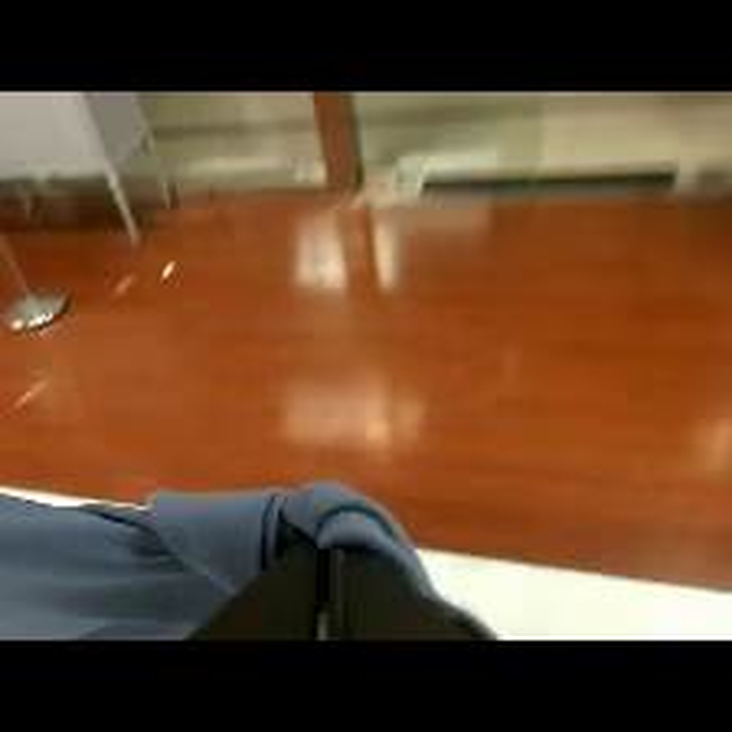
(1) how about the spot at pixel [566, 580], is it farther than 20 inches from the camera
Answer yes or no.
Solution: Yes.
(2) camera to the spot at pixel [295, 602] distance pls
[inches] Roughly is fine. Leave out the unit.
Solution: 6
(3) Please determine how far apart the spot at pixel [566, 580] and the spot at pixel [295, 602] are. [inches] Roughly is fine. Leave out the unit.
Solution: 27
(4) I'd like the distance from the camera to the spot at pixel [377, 599]. [inches] Roughly is fine. Leave out the unit.
Solution: 6
